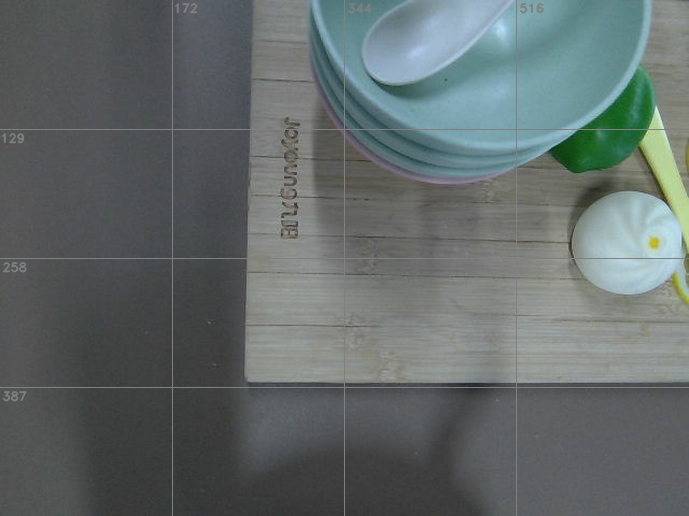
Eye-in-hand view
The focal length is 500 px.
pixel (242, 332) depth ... 0.302 m.
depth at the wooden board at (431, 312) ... 0.296 m.
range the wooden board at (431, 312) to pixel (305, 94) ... 0.148 m.
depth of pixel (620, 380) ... 0.306 m.
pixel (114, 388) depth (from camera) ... 0.297 m.
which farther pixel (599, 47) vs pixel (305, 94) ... Pixel (305, 94).
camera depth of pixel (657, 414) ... 0.322 m.
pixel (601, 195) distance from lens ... 0.304 m.
